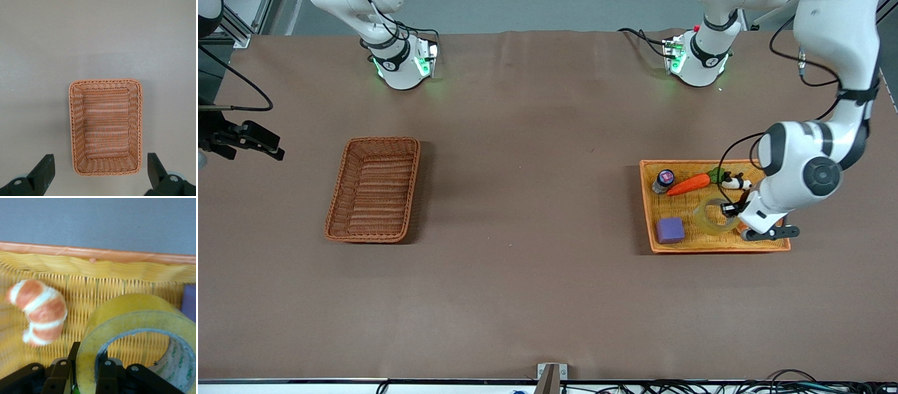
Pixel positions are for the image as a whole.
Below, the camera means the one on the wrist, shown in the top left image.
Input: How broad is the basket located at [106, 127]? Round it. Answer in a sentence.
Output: The true width of the basket located at [106, 127] is 9 in.
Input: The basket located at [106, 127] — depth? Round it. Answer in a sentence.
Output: From where the picture was taken, the basket located at [106, 127] is about 23 in away.
